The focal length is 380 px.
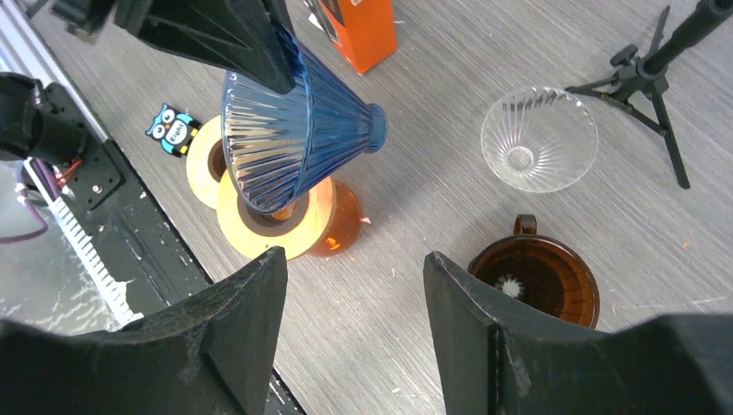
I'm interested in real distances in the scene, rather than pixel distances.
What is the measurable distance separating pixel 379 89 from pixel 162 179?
0.304 m

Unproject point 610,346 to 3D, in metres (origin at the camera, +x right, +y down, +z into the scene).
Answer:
(0.029, 0.016, 0.043)

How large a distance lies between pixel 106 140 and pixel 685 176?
2.245 ft

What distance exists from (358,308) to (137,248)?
300 mm

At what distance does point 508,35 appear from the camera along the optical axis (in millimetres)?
418

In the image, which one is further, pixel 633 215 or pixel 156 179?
pixel 156 179

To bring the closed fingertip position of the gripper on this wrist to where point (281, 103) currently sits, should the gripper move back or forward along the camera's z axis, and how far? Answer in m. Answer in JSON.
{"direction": "forward", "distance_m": 0.071}

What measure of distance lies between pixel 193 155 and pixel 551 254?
40.5cm

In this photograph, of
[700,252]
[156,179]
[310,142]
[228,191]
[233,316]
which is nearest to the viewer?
[233,316]

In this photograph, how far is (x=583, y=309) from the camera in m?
0.307

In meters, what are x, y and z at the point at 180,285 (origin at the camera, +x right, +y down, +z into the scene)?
(-0.226, 0.092, 0.463)

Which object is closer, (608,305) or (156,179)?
(608,305)

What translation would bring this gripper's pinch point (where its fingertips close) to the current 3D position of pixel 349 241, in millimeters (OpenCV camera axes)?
(-11, 15, 270)

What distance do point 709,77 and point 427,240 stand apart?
325 mm

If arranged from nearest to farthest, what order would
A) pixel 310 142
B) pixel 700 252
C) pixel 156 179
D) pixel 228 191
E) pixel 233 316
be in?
pixel 233 316 → pixel 310 142 → pixel 228 191 → pixel 700 252 → pixel 156 179

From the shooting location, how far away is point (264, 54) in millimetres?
183

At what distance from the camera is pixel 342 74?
17.88 inches

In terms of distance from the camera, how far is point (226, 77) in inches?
8.46

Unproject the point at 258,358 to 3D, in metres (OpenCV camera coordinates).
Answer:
(-0.030, 0.042, 0.107)

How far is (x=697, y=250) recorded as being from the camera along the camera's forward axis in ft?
1.168

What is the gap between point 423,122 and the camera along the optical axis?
42.6cm

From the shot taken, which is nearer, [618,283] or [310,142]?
[310,142]

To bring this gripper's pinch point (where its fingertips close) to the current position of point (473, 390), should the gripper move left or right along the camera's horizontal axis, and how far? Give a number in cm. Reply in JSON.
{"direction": "right", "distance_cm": 2.9}

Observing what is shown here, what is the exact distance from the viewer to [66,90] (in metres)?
0.535

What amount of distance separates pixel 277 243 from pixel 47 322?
1.391 feet

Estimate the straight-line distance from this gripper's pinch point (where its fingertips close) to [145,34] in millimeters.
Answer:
138

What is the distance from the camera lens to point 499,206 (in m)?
0.399
